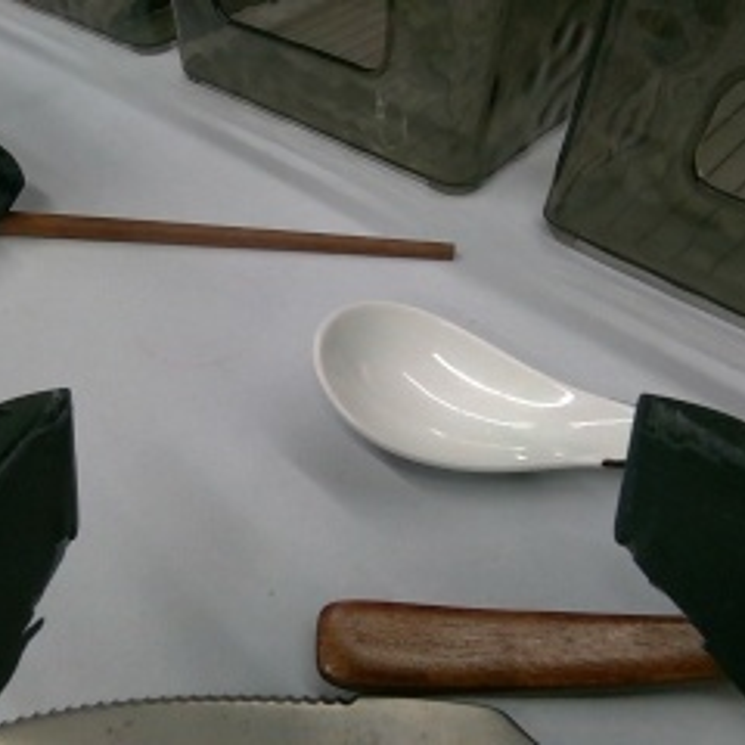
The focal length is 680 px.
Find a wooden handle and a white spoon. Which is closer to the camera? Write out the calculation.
Wooden handle: pixel (507, 647), depth ≈ 12.3 cm
White spoon: pixel (454, 398), depth ≈ 15.9 cm
Depths: 12.3 < 15.9
Closer: wooden handle
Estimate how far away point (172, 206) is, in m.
0.23
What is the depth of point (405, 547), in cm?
14.3
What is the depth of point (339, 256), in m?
0.21
